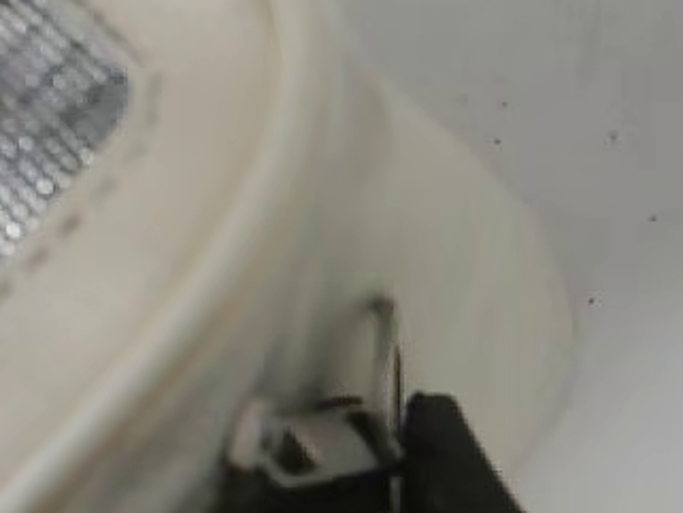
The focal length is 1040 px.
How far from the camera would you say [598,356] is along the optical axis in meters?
0.171

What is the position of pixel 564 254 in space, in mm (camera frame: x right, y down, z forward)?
(38, 0, 176)

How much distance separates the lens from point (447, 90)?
187 mm

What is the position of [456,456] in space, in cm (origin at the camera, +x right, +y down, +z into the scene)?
(1.1, 2.0, 10.1)

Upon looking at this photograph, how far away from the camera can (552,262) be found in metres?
0.175

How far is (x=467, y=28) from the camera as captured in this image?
0.189 metres

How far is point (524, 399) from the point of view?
6.68 inches

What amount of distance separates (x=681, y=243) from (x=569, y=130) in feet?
0.090

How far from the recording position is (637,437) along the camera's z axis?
0.167 metres

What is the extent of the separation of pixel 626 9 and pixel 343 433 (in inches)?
4.24

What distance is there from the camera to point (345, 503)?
9.3 centimetres

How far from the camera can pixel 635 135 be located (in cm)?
17.6

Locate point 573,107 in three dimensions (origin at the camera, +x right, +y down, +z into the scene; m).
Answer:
(0.040, -0.026, 0.180)

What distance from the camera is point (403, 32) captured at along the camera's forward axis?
19.2 cm
